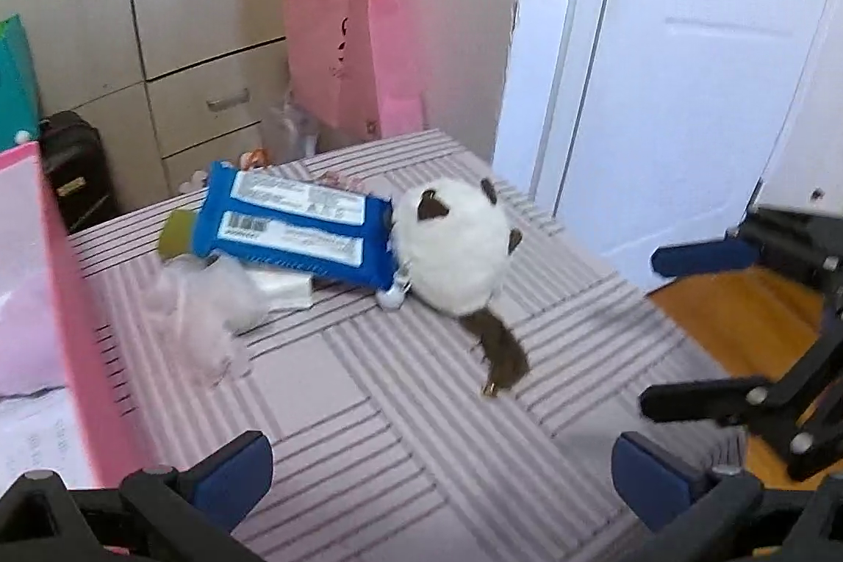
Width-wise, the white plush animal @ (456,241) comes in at 7.2 centimetres.
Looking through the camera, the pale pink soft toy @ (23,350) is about 25.9 centimetres away.
